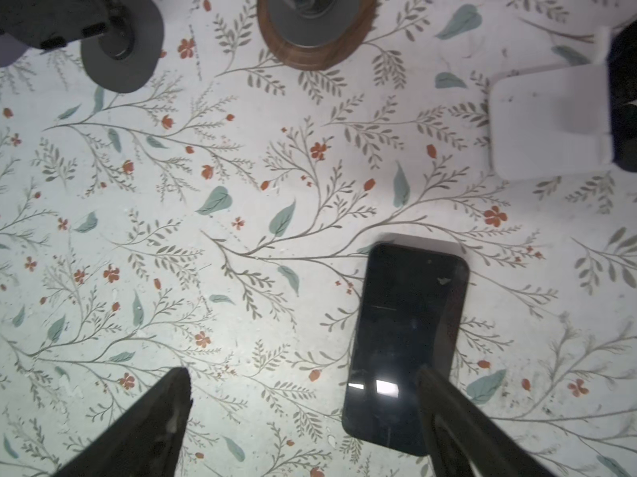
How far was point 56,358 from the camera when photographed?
9.93 inches

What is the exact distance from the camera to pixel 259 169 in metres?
0.218

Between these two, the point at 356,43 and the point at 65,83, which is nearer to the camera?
the point at 356,43

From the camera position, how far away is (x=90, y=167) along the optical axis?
23.6cm

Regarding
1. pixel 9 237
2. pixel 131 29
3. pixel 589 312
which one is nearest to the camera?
pixel 589 312

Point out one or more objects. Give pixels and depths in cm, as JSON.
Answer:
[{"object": "flat phone", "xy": [407, 343], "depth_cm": 20.5}]

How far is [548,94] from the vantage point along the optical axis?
0.185 metres

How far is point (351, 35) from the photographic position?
0.197 metres

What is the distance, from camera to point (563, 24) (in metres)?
0.189

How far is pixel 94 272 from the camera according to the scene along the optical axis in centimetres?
24.1

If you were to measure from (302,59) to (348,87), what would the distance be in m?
0.041

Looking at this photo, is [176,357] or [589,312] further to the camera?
[176,357]

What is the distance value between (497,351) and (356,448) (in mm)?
132

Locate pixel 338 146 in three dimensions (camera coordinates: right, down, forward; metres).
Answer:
(0.015, -0.068, 0.210)

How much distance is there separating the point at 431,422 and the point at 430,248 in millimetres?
137

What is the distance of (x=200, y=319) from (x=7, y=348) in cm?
21.9

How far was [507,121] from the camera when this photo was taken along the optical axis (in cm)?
18.9

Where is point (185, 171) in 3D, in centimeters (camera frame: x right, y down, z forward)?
(-11.6, -5.5, 22.6)
